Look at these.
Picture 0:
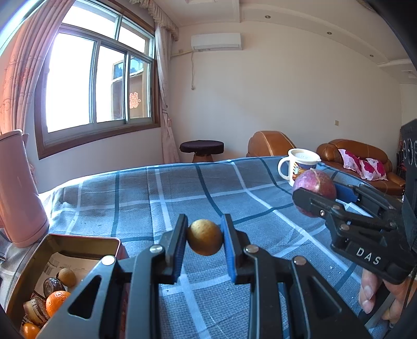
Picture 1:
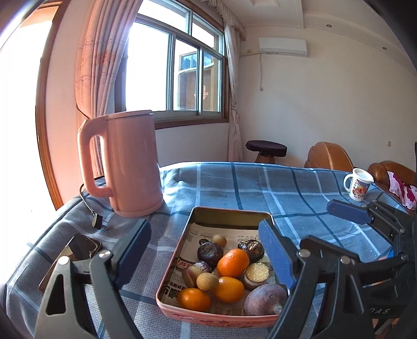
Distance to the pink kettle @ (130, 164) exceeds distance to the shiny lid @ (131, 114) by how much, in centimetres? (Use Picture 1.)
4.2 cm
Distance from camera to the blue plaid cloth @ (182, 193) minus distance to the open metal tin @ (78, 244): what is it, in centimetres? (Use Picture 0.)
20.3 cm
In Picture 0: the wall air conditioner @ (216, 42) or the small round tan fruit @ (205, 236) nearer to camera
The small round tan fruit
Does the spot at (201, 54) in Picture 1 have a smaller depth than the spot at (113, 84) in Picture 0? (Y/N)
N
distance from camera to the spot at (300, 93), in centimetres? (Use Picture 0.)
192.4 cm
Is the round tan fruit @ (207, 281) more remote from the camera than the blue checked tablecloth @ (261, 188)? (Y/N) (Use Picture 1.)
N
